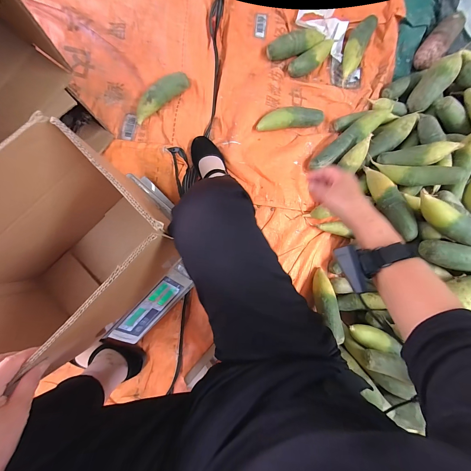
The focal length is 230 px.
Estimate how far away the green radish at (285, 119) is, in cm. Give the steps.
Endpoints: (256, 123), (324, 117)
Actual size ≈ 21.1 cm
Apparent size = √((324 − 256)² + (123 − 117)²) = 68 px
Distance from the camera = focal length × actual size ÷ apparent size = 230 × 21.1 ÷ 68 = 71.4 cm
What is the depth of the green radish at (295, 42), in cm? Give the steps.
Endpoints: (267, 58), (323, 34)
Actual size ≈ 19.0 cm
Apparent size = √((323 − 267)² + (58 − 34)²) = 61 px
Distance from the camera = focal length × actual size ÷ apparent size = 230 × 19.0 ÷ 61 = 71.6 cm
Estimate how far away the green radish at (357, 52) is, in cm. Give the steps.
Endpoints: (372, 15), (342, 82)
Actual size ≈ 23.3 cm
Apparent size = √((372 − 342)² + (82 − 15)²) = 73 px
Distance from the camera = focal length × actual size ÷ apparent size = 230 × 23.3 ÷ 73 = 73.4 cm
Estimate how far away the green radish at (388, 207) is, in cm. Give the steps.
Endpoints: (365, 167), (414, 239)
Actual size ≈ 23.9 cm
Apparent size = √((414 − 365)² + (239 − 167)²) = 87 px
Distance from the camera = focal length × actual size ÷ apparent size = 230 × 23.9 ÷ 87 = 63.2 cm
